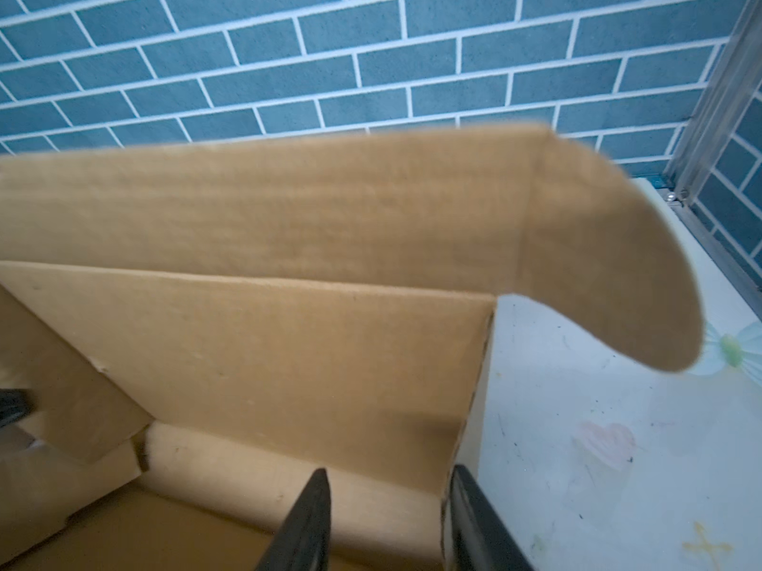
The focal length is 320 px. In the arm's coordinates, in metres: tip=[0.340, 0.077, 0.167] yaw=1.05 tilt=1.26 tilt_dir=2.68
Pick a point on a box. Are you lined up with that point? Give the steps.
Box: pixel (245, 298)
Where the gripper would land if it went straight down: (421, 569)
Offset right in the picture ≈ -0.047 m
Offset up in the picture ≈ 0.054 m
Picture right, in the arm's axes = (cos(yaw), sin(yaw)) = (cos(1.05), sin(1.05)) = (0.498, 0.867)
Picture up, in the arm's axes = (-sin(yaw), cos(yaw)) = (-0.867, 0.498)
Move = offset right × picture right + offset up × picture up = -0.047 × (0.498, 0.867) + 0.054 × (-0.867, 0.498) = (-0.070, -0.014) m
Goal = tip + move = (0.340, 0.077) + (-0.070, -0.014) = (0.270, 0.063) m
Length of the move = √((-0.070)² + (-0.014)²) = 0.071 m
Lined up (within 0.02 m)? 0.071 ≥ 0.02, so no
